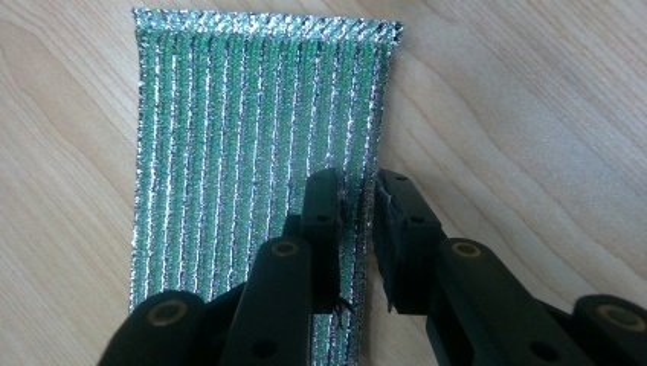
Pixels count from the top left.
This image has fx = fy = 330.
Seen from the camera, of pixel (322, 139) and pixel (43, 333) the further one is pixel (43, 333).
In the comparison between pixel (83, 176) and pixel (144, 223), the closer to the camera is pixel (144, 223).
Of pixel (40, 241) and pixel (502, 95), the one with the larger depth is pixel (40, 241).
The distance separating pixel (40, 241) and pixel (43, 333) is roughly 0.044 metres.
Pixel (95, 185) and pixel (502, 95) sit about 0.165 metres from each other.
